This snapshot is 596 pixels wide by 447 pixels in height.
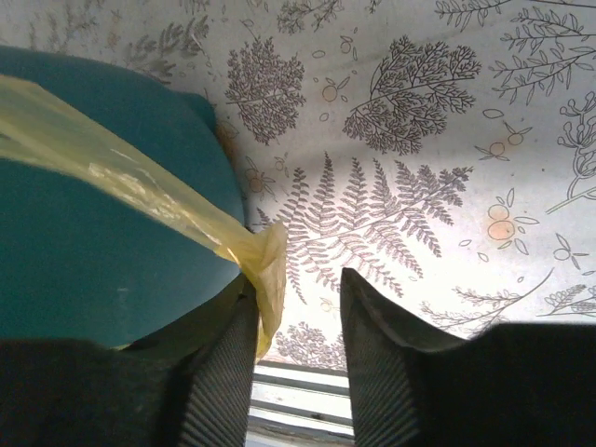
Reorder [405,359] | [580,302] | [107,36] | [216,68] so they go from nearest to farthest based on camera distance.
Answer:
[405,359] < [580,302] < [216,68] < [107,36]

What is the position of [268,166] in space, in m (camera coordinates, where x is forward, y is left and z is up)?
(0.239, 0.020, 0.041)

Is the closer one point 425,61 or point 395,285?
point 425,61

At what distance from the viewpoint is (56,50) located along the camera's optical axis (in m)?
0.30

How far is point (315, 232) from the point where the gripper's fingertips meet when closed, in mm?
91

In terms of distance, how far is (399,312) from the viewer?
0.309 ft

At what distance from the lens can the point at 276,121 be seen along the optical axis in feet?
0.75

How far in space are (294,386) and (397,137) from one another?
209mm

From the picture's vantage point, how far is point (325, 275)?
0.24 metres

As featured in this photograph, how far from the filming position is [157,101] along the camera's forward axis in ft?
0.63

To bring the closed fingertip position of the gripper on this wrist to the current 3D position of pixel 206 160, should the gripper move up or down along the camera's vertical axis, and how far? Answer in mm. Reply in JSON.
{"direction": "up", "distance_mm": 57}

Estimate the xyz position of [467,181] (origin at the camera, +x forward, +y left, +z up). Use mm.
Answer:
(188, -88, 25)

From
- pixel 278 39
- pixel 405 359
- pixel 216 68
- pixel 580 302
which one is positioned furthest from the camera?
pixel 216 68

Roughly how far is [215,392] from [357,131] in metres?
0.17

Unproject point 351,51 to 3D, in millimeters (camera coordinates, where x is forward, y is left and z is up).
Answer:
(195, -28, 96)

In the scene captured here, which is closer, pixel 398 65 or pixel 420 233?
pixel 398 65

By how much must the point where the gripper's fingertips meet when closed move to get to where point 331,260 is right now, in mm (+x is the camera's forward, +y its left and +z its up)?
(90, -21, -3)

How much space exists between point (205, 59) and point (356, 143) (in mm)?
118

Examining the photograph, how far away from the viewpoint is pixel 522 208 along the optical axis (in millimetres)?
180

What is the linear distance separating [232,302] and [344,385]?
0.648 ft

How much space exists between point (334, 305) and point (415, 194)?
0.10 m

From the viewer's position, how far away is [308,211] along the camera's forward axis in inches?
9.29

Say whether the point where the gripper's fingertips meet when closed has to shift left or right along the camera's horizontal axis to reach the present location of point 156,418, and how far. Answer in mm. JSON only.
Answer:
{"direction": "left", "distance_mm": 20}

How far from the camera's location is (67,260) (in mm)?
126

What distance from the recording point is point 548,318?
0.19 meters

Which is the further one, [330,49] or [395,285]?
[395,285]

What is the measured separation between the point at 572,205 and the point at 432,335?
0.14 meters
